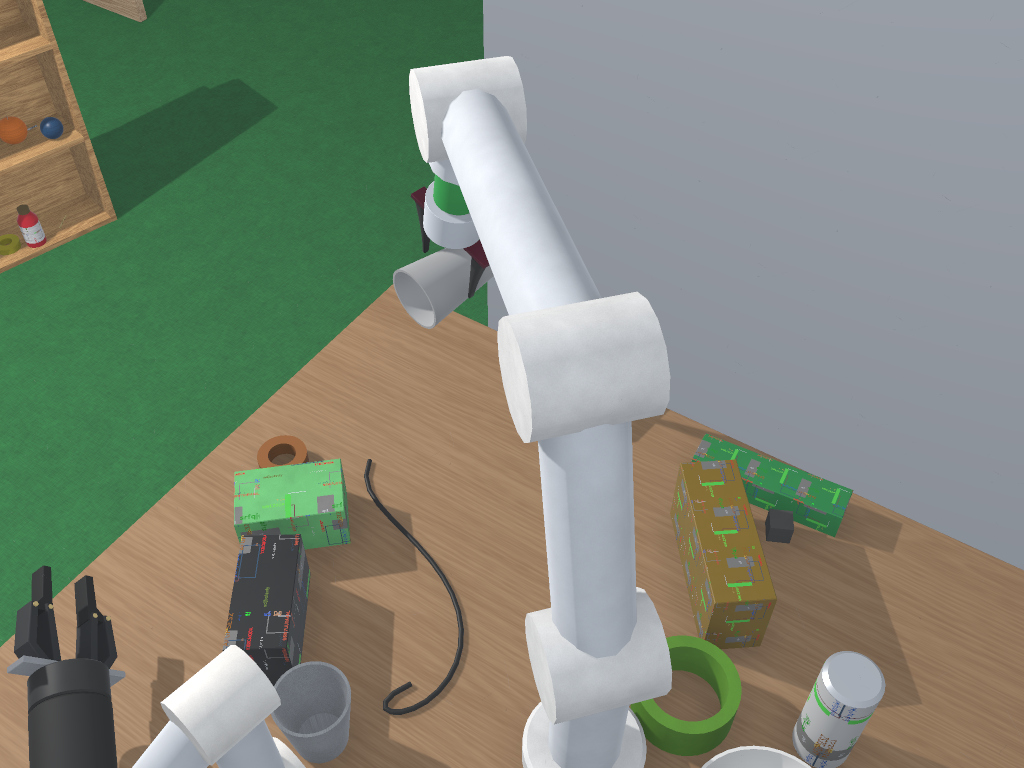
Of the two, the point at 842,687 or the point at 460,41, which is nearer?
the point at 842,687

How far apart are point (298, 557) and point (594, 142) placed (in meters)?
0.696

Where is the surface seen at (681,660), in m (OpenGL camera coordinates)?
(0.167, -0.272, -1.020)

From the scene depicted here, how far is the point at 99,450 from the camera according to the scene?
2.367 metres

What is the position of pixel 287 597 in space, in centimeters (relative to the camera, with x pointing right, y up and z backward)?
(-21.7, -20.6, -100.2)

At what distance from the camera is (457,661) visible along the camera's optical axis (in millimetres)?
1035

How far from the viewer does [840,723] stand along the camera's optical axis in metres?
0.896

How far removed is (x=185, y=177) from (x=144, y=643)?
2.284 meters

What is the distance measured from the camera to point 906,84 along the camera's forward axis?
111.1 centimetres

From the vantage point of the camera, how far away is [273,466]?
118.4 cm

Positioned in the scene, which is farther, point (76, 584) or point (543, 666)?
point (76, 584)

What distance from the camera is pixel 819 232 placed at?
129.0cm

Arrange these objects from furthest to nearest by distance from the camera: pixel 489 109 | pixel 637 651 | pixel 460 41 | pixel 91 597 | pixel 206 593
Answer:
1. pixel 460 41
2. pixel 206 593
3. pixel 91 597
4. pixel 489 109
5. pixel 637 651

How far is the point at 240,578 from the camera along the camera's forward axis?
3.335 ft

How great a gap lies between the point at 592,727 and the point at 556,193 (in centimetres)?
85.2

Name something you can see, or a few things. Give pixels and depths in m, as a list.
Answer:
- box (294, 503): 1.097 m

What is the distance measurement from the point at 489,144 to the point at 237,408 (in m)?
1.730

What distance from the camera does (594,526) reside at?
72.5cm
